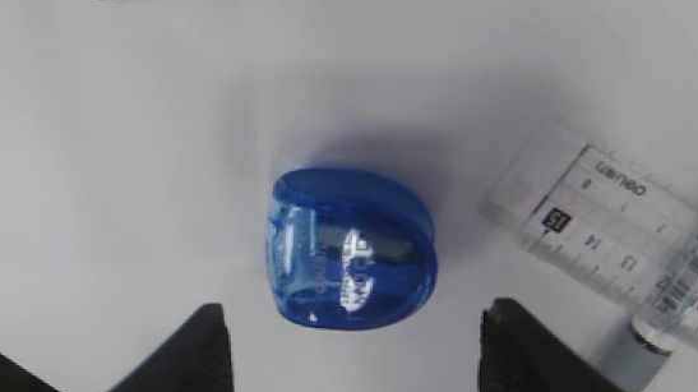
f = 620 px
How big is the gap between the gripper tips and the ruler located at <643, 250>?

6.9cm

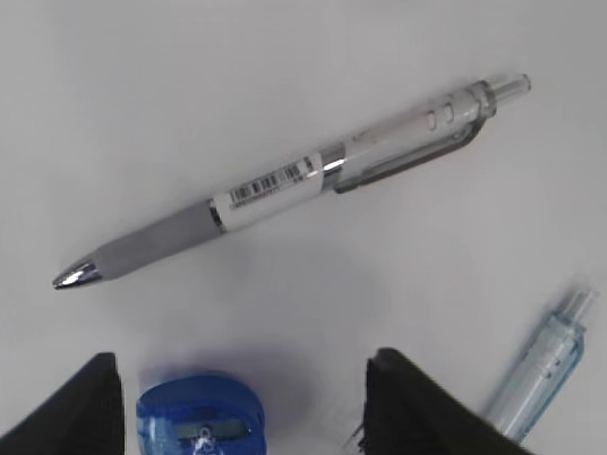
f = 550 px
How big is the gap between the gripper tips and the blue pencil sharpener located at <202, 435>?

5.8cm

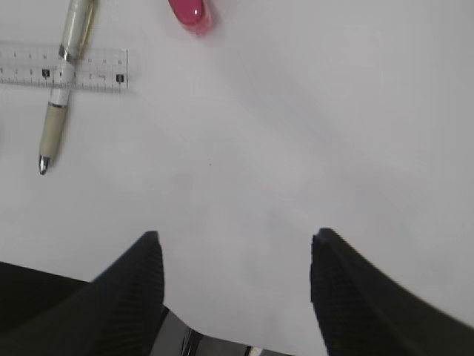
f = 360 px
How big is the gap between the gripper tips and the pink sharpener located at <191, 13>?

14.7cm

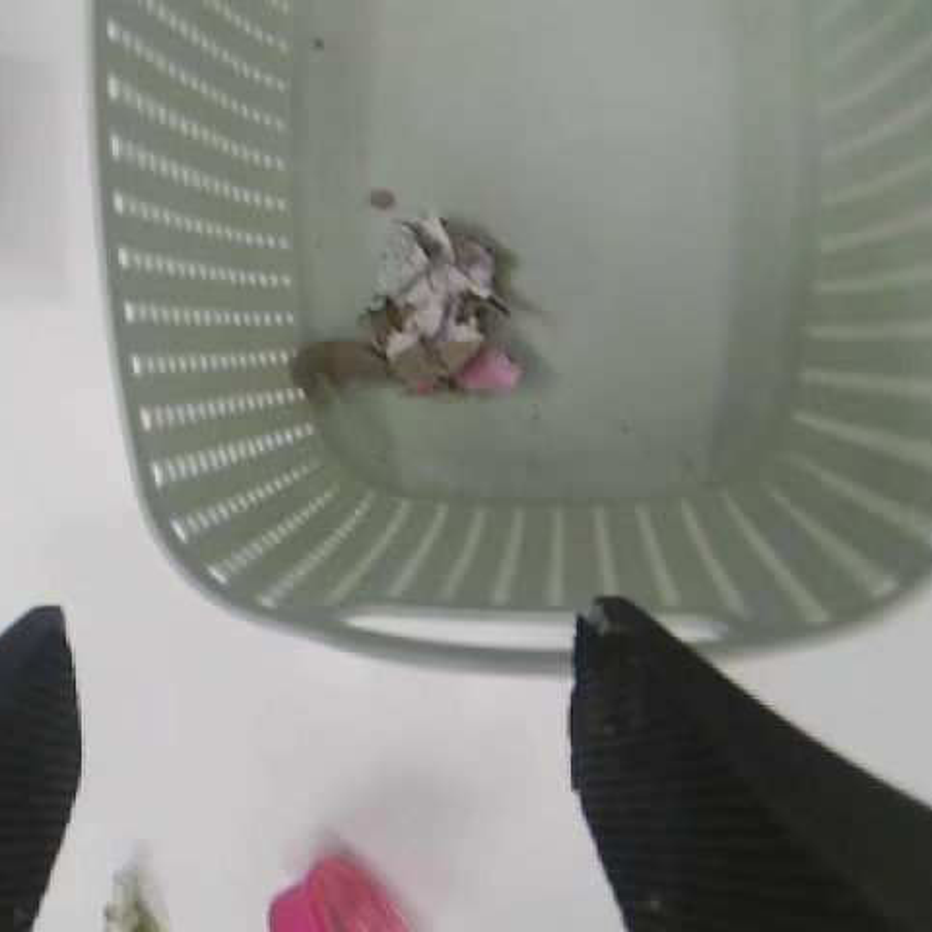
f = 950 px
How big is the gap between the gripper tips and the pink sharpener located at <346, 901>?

17.0cm

